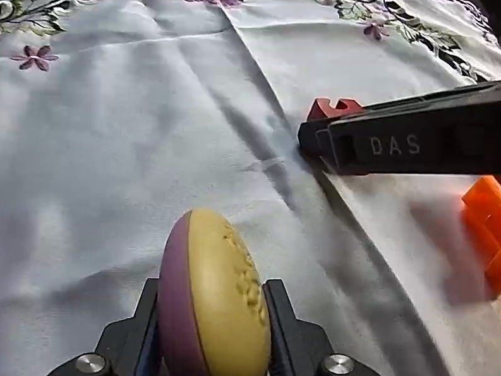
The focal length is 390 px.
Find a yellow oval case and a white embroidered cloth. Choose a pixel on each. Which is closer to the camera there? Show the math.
Yellow oval case: at (216, 304), depth: about 8.9 cm
White embroidered cloth: at (108, 136), depth: about 18.2 cm
Compare the depths: 8.9 < 18.2
Closer: yellow oval case
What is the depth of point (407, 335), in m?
0.140
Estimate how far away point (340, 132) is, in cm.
13.3
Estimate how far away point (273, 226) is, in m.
0.166
